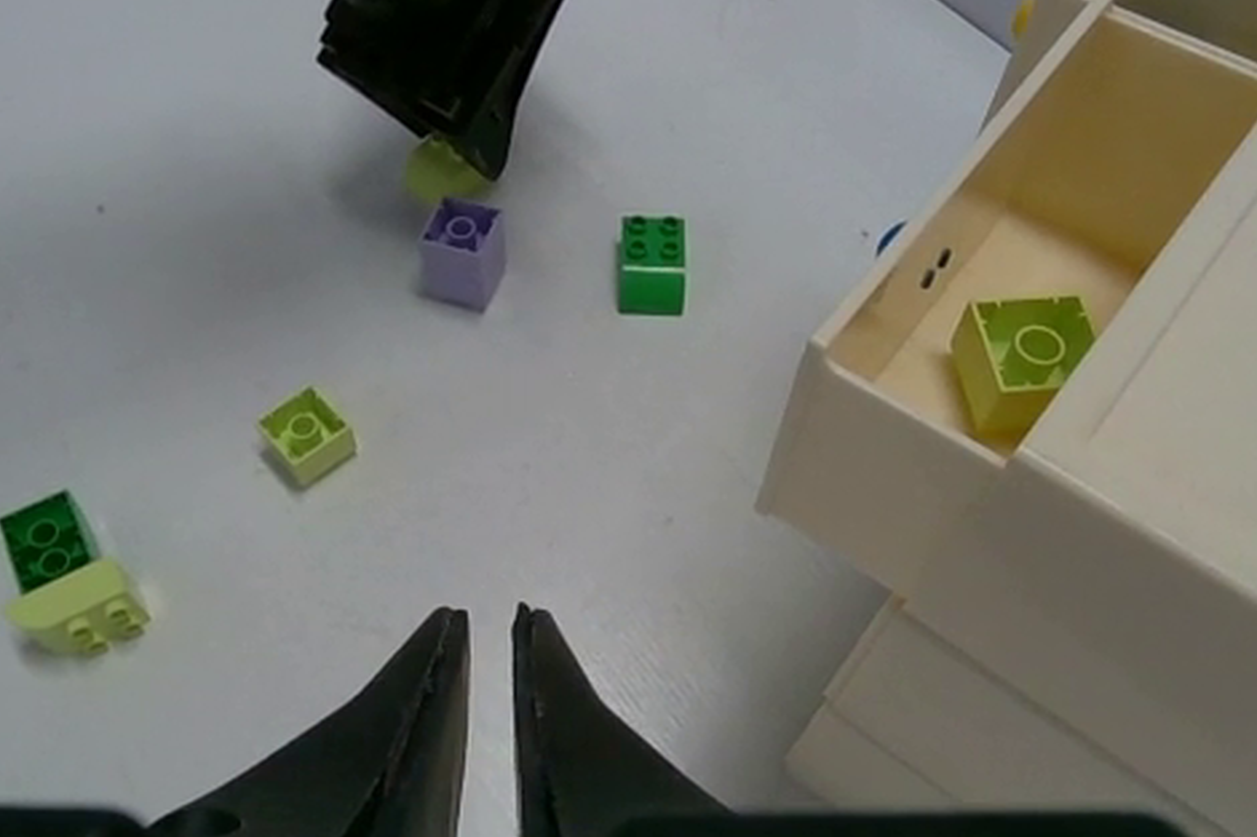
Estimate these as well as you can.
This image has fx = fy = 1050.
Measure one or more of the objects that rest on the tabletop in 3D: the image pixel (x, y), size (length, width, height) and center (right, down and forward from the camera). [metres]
1. green toy block: [306, 431], [0.035, 0.033, 0.021], [-0.146, 0.010, 0.472] m
2. green toy block: [651, 255], [0.045, 0.033, 0.022], [0.011, -0.076, 0.538] m

